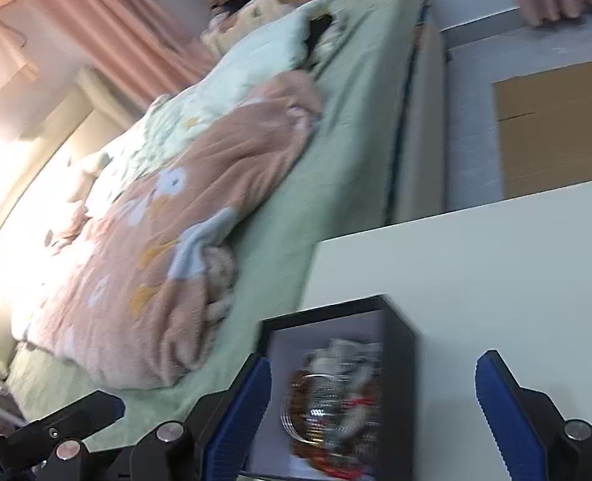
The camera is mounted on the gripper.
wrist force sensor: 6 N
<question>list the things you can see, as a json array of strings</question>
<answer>["white table", "black-edged box", "jewelry-like items", "bed", "green sheet", "pink patterned blanket", "pillow", "pink curtain", "brown cardboard-like panel", "gripper fingers"]</answer>
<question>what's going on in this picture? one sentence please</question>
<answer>a gripper is over a white table with a black-edged box of jewelry-like bits on it, next to a bed with a pink patterned blanket and a green sheet.</answer>
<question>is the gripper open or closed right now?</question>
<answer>open</answer>
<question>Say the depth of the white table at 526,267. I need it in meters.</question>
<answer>0.230 m.</answer>
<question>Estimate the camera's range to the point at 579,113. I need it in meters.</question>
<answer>0.805 m.</answer>
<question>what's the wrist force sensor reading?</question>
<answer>6 N</answer>
